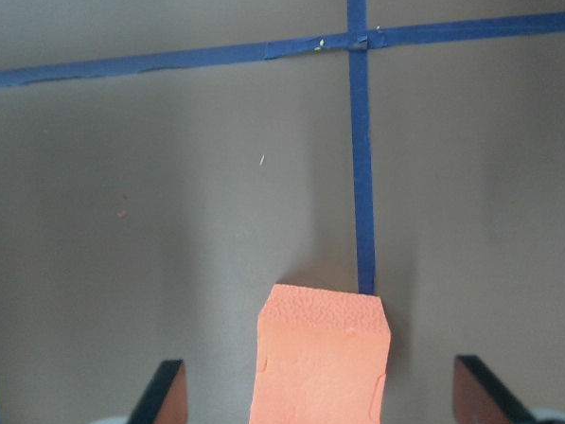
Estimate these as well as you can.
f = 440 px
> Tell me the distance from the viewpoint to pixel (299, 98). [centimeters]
24.1 centimeters
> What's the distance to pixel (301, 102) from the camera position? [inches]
9.5 inches
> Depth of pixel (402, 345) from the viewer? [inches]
9.8 inches
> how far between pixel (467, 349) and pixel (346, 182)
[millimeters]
115 millimeters
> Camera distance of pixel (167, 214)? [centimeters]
25.6 centimeters
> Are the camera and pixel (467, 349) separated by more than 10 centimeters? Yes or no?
yes
